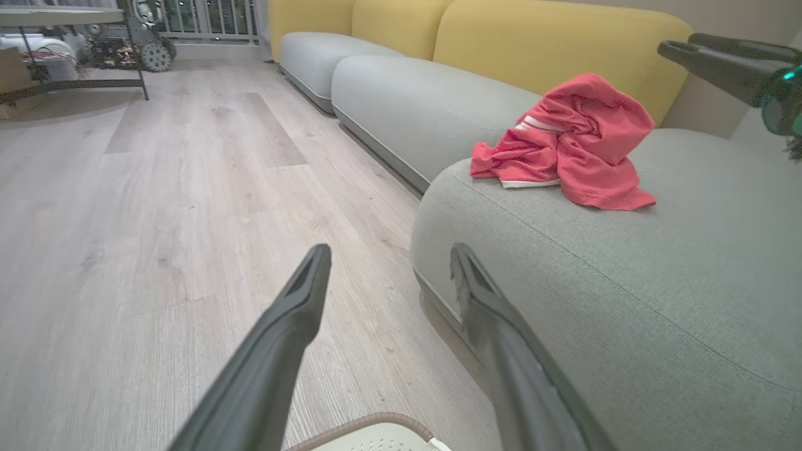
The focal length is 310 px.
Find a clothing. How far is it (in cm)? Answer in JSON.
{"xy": [576, 138], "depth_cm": 46.0}
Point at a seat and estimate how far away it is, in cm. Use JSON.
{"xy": [626, 301], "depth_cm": 34.0}
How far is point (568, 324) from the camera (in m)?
0.37
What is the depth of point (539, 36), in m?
1.20
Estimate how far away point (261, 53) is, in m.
3.17
